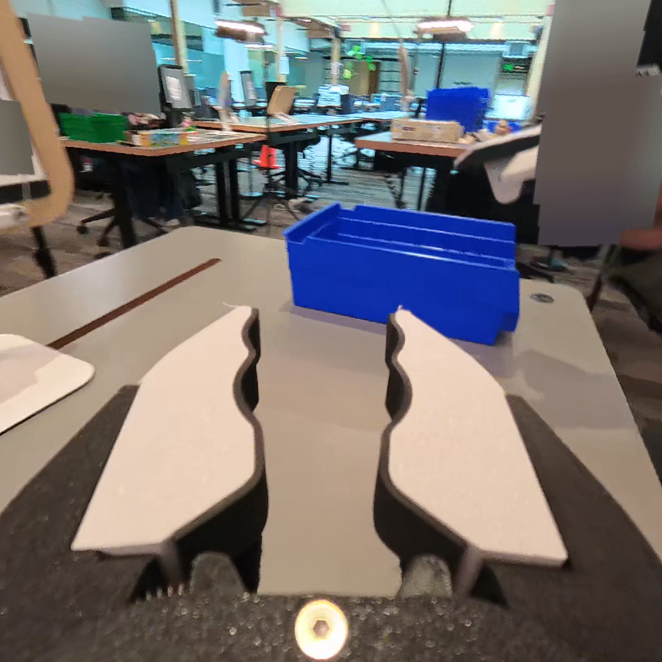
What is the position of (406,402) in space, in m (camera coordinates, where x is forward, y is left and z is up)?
(0.090, -0.016, -0.016)

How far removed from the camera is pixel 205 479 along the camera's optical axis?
0.070 metres

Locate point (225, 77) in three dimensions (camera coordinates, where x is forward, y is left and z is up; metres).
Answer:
(2.866, 0.714, 1.715)

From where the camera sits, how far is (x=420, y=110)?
10.192ft

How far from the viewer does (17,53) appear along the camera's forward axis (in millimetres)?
350

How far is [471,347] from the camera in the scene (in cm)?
50.3

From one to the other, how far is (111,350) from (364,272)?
303 millimetres

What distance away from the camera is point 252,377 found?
0.102 metres

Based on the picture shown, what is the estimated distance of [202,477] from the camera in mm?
71

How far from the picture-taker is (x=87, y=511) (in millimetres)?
64

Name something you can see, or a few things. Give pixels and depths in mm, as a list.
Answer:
- grey table (162, 278): 638 mm
- blue bin (398, 272): 493 mm

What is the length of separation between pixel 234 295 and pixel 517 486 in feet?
1.828

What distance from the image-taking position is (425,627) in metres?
0.049
